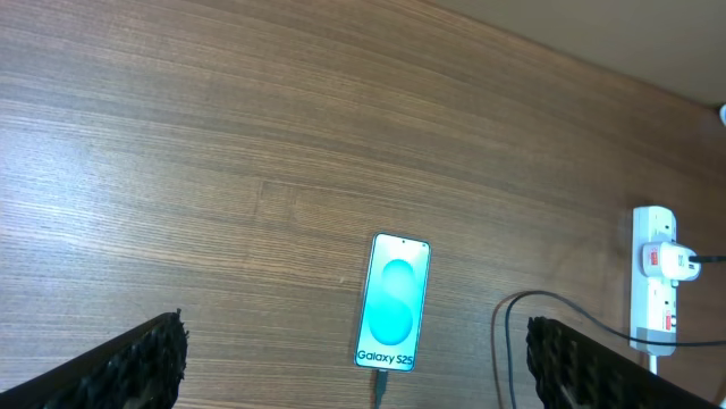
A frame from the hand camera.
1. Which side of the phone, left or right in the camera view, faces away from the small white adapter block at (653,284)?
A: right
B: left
B
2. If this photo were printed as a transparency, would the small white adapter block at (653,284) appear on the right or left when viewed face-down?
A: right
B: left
B
